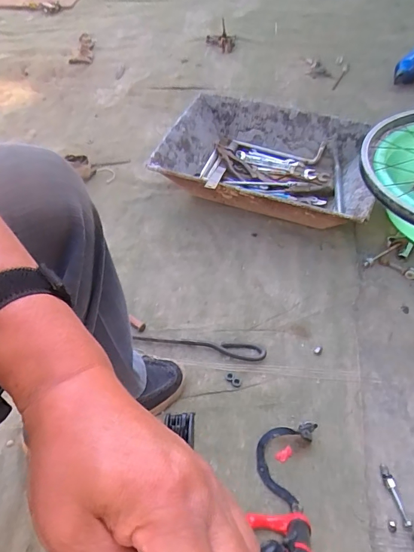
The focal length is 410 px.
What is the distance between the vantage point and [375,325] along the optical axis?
73.4 centimetres

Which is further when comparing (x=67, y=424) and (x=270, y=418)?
(x=270, y=418)

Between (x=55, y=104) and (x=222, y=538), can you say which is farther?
(x=55, y=104)

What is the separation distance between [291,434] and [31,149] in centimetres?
53.1

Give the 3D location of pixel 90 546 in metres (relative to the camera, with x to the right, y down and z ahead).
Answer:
(-0.050, 0.116, 0.175)

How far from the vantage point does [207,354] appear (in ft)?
2.443

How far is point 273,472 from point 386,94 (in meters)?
0.954

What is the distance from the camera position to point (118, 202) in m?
1.004

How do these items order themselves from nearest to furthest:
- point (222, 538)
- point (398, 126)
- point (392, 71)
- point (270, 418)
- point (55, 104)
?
point (222, 538)
point (270, 418)
point (398, 126)
point (392, 71)
point (55, 104)

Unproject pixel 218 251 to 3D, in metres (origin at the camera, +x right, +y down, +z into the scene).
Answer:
(0.024, -0.054, 0.881)

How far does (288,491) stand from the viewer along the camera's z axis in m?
0.596

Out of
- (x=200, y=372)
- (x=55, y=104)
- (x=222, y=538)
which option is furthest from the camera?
(x=55, y=104)

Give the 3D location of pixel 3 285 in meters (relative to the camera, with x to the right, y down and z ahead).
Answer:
(-0.115, 0.005, 0.230)

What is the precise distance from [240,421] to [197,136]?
2.303 ft

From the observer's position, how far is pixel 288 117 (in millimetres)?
951

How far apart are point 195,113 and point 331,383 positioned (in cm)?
71.7

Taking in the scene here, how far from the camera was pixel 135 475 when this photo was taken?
17.7 cm

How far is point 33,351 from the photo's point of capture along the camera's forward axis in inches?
8.50

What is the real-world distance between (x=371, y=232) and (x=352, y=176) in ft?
0.422

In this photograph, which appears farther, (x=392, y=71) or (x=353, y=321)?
(x=392, y=71)

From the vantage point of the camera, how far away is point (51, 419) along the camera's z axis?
197 millimetres

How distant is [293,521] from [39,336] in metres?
0.507

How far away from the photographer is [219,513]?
0.189 metres
